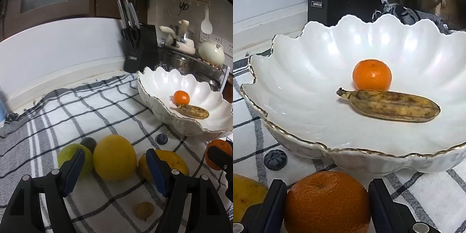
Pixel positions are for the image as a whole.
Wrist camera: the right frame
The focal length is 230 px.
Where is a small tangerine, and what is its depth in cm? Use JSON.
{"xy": [372, 74], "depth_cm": 25.0}
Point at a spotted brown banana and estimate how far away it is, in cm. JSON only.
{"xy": [394, 104], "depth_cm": 21.6}
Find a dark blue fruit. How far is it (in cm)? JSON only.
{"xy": [276, 159], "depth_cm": 20.6}
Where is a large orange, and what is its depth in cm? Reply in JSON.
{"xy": [326, 211], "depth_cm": 9.8}
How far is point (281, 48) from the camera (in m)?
0.28
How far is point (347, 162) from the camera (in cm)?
14.3
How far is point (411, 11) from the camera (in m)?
0.45
